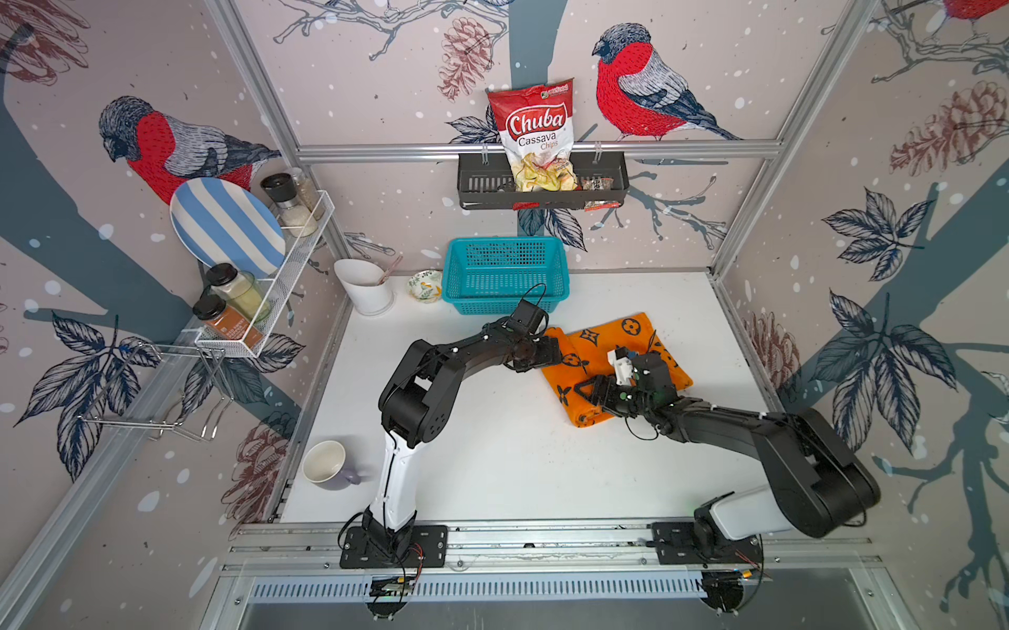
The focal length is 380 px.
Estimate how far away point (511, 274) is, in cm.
123.6
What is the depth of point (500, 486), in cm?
83.0
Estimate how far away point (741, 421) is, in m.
0.541
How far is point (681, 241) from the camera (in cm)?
122.3
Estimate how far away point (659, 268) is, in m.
1.281
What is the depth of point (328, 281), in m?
1.139
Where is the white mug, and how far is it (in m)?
(323, 459), 0.779 m
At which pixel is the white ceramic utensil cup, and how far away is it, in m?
(366, 282), 1.108 m
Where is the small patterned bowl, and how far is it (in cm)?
(426, 286), 117.9 cm
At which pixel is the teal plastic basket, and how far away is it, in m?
(481, 275), 1.235 m
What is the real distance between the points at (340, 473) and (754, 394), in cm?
98.7
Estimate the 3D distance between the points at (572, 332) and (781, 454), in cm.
64.0
